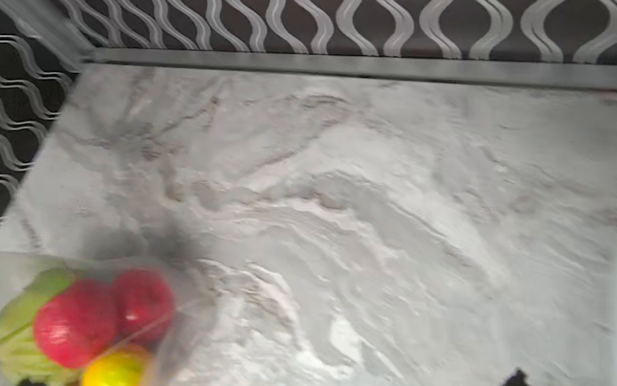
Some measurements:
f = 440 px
* **depth reading for point (84, 334):** 0.322 metres.
* **depth reading for point (51, 88):** 0.641 metres.
* **depth reading for point (281, 212):** 0.408 metres.
* **depth reading for point (580, 196):** 0.332 metres.
* **depth reading for point (283, 385):** 0.353 metres.
* **depth reading for point (549, 175):** 0.345 metres.
